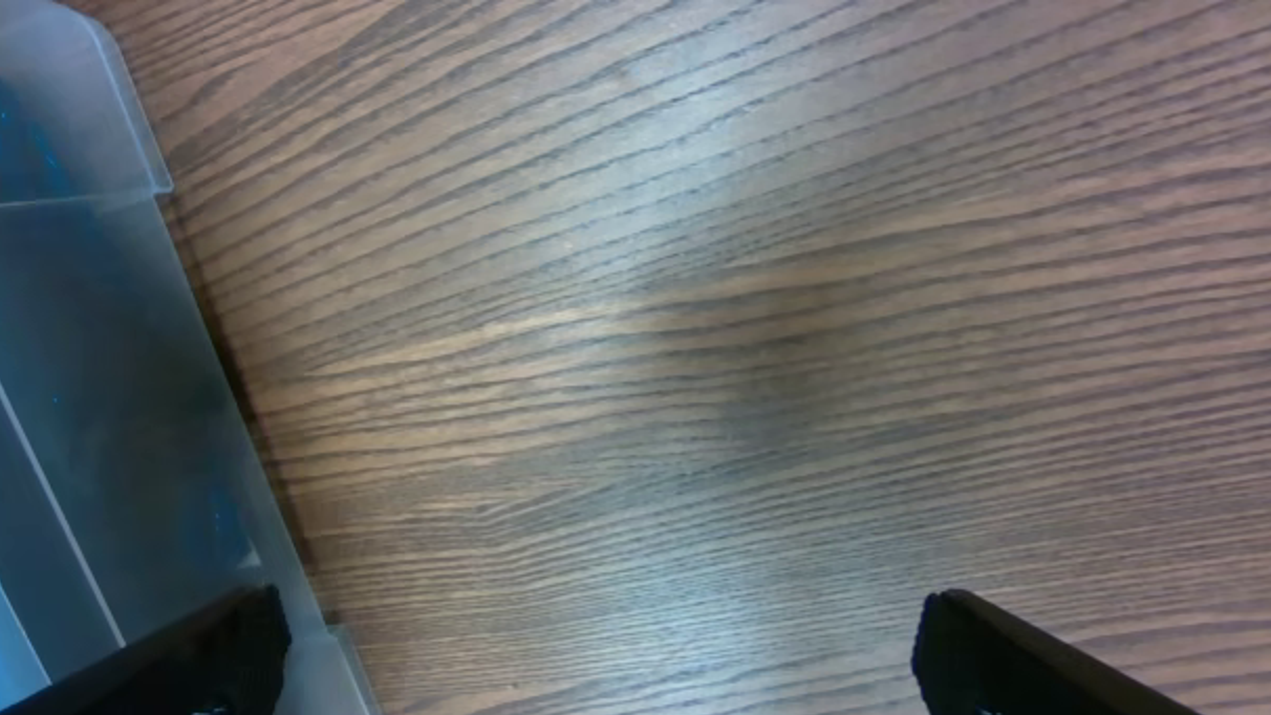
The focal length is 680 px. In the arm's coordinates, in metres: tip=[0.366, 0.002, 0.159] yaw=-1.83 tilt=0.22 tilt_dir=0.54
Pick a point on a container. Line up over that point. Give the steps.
Container: at (110, 521)
Where the gripper would land: (674, 348)
Offset right in the image ~ -0.181 m
Offset up in the image ~ -0.049 m
Image right, in the arm's axes = (cos(yaw), sin(yaw)) = (cos(-1.83), sin(-1.83)) = (-0.256, -0.967)
Image up, in the arm's axes = (-sin(yaw), cos(yaw)) = (0.967, -0.256)
Move = offset right * image right + offset up * image up = -0.181 * (-0.256, -0.967) + (-0.049) * (0.967, -0.256) = (-0.001, 0.188) m
New position = tip + move = (0.366, 0.002) + (-0.001, 0.188) = (0.365, 0.190) m
Distance to move = sqrt((-0.001)**2 + 0.188**2) = 0.188 m
Lined up to begin with (within 0.02 m)? 0.188 >= 0.02, so no
